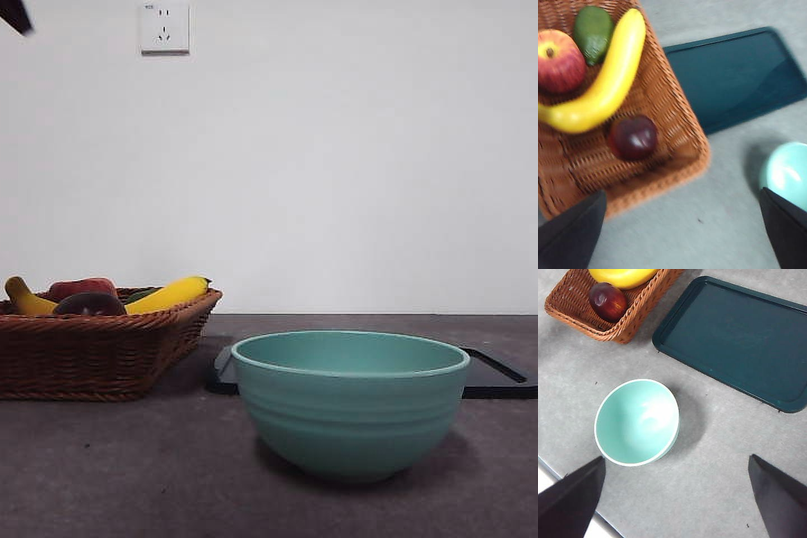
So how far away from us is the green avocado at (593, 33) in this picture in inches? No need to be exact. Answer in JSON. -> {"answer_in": 13}
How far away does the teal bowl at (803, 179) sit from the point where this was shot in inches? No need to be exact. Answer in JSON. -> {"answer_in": 16}
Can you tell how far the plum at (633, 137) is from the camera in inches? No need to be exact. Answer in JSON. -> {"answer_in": 11}
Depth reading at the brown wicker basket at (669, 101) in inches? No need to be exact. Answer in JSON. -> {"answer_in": 14}
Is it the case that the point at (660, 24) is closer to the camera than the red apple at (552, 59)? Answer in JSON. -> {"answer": false}
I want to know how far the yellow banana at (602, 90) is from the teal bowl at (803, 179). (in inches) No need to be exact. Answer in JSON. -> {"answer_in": 13}
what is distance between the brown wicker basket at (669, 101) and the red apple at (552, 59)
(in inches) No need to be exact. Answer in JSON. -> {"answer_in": 6}
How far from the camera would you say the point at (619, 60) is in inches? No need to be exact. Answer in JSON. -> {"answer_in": 13}
